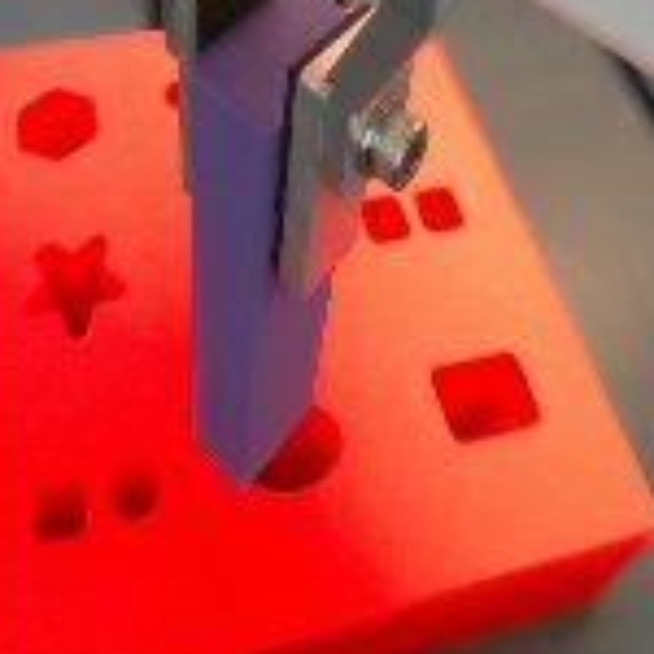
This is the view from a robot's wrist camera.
Input: delta depth the spot at pixel (x=481, y=307) vs the red block at (x=159, y=608) (cm)?
Output: Around 7.8 centimeters
Input: The spot at pixel (x=398, y=324) — depth (cm)?
Output: Around 26.7 centimeters
Input: What's the range from the camera to the spot at pixel (x=19, y=442) (cm)?
Output: Around 21.5 centimeters
